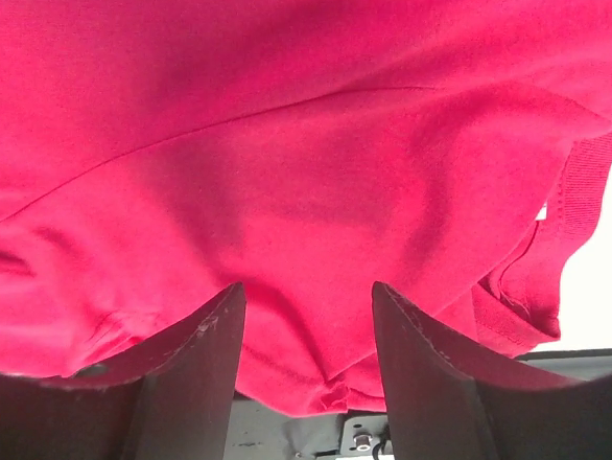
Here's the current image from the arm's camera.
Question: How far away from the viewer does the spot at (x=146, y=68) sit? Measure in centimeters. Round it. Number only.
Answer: 12

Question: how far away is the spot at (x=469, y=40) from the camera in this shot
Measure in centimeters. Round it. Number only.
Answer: 11

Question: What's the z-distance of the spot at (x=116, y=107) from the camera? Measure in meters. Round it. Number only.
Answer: 0.12

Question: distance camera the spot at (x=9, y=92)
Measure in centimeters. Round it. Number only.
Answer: 12

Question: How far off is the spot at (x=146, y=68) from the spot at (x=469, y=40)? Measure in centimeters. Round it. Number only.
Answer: 9

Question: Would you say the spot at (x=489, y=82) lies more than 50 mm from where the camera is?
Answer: yep

